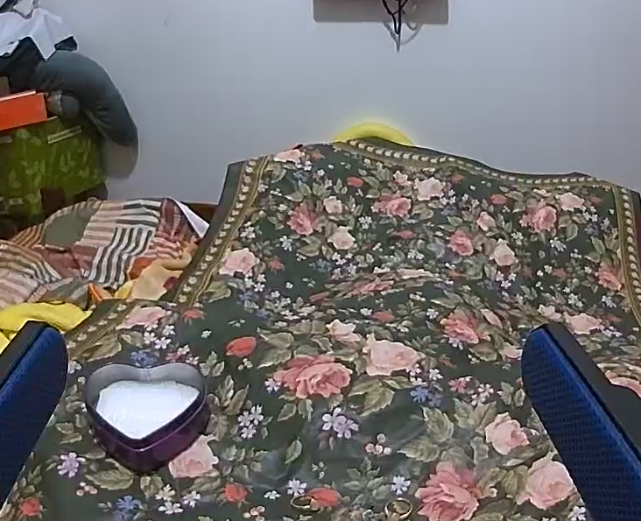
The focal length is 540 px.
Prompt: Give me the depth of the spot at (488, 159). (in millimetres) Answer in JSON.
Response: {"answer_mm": 1610}

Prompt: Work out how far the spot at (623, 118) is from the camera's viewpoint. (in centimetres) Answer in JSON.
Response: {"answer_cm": 144.1}

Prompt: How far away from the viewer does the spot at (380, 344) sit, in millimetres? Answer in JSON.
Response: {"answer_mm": 494}

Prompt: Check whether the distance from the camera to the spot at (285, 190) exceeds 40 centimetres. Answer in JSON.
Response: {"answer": true}

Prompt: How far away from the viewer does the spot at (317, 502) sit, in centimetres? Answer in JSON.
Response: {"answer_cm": 35.5}

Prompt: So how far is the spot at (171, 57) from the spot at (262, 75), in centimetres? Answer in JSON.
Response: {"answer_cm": 33.8}

